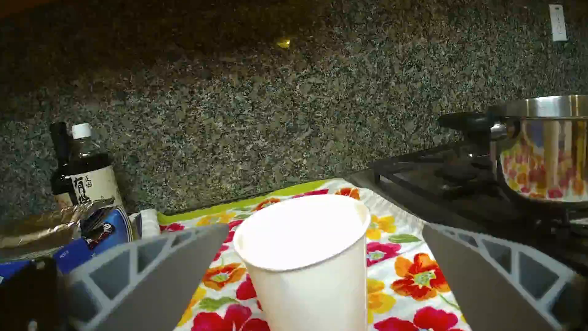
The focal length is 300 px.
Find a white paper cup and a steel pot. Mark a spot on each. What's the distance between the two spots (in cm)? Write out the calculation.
White paper cup: pixel (301, 246), depth ≈ 20.9 cm
Steel pot: pixel (569, 151), depth ≈ 23.2 cm
Offset across the image ≈ 23.6 cm
Depth offset = 23.2 - 20.9 = 2.3 cm
Straight-line distance = sqrt(offset across the image^2 + depth offset^2) = sqrt(23.6^2 + 2.3^2) = 23.7 cm
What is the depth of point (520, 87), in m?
0.783
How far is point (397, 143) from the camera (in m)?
0.699
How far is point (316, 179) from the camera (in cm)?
65.5
